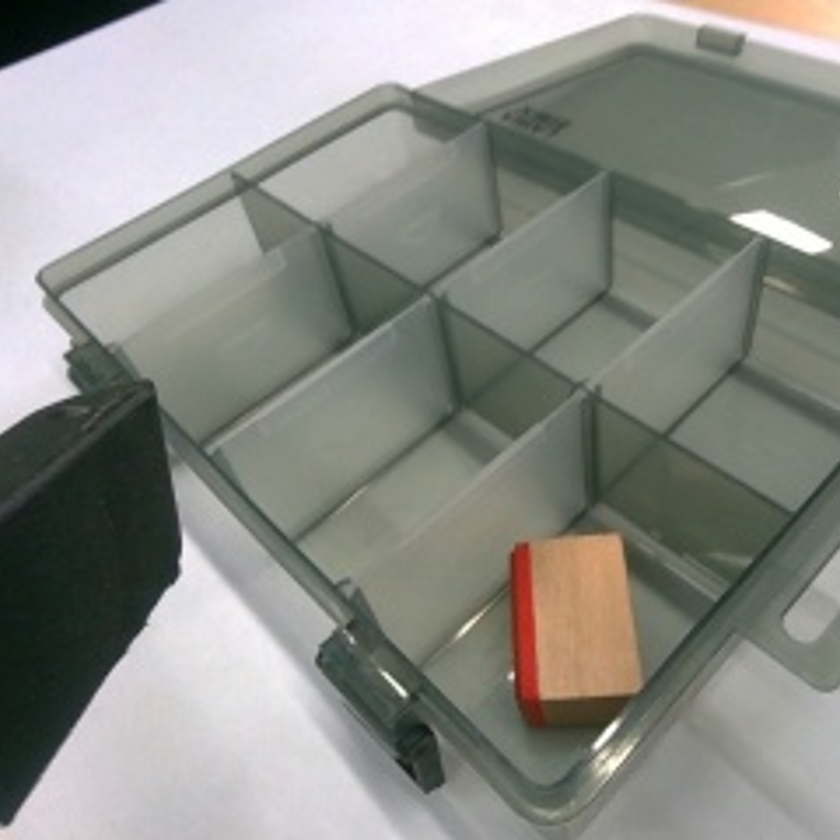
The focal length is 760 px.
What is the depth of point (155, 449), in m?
0.08
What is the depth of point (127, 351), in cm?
18.5
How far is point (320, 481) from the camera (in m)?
0.18
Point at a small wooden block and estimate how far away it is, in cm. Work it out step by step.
Position in the image: (575, 659)
Endpoints: (570, 536), (580, 722)
Span in pixels = √((580 − 570)² + (722 − 536)²) = 186 px
Physical span ≈ 3.7 cm
Distance from the camera = focal length × physical span ÷ span in pixels = 760 × 3.7 ÷ 186 = 15.1 cm
